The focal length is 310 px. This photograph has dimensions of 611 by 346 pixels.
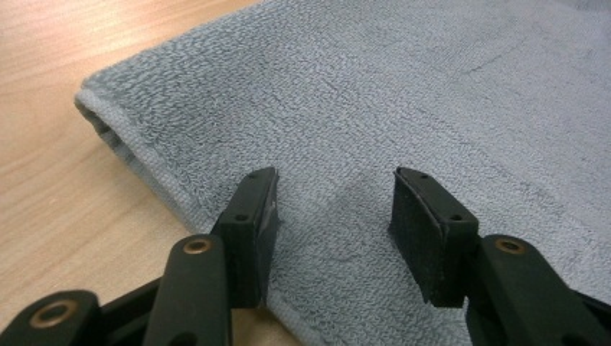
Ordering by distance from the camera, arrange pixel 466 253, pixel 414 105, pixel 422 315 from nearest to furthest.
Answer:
pixel 466 253
pixel 422 315
pixel 414 105

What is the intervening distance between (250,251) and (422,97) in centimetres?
13.2

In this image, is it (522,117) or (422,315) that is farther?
(522,117)

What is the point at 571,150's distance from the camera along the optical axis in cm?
17.0

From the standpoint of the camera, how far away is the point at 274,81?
132 mm

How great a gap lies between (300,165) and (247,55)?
0.173 feet

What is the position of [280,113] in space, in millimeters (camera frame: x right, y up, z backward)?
(-10, 24, -125)

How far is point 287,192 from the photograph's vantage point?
10.4 cm

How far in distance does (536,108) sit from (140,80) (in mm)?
206

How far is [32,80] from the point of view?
0.13 m

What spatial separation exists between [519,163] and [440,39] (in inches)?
3.51

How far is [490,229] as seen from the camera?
0.392ft

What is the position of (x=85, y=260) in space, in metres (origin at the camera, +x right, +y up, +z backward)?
(-0.071, -0.028, -0.100)

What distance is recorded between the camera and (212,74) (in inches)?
4.45

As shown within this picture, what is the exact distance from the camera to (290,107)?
129mm

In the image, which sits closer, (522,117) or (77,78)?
(77,78)

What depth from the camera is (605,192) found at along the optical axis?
15.9 centimetres

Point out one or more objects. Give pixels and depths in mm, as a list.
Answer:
- folded hem (118,142): 98 mm
